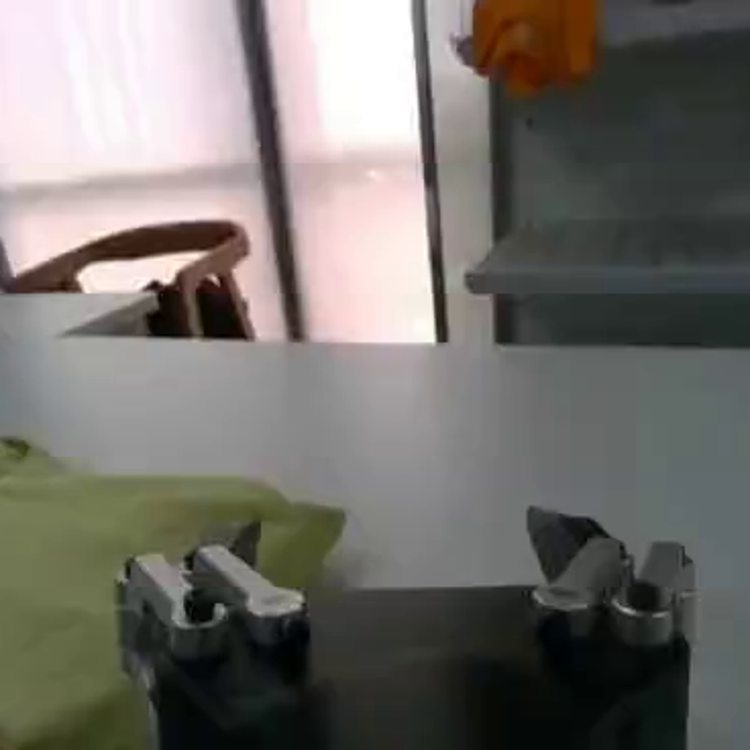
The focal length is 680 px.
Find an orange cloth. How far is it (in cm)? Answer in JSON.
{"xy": [534, 35], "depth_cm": 95.3}
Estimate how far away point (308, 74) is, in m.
1.725
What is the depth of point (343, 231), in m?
1.854
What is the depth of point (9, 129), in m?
2.189
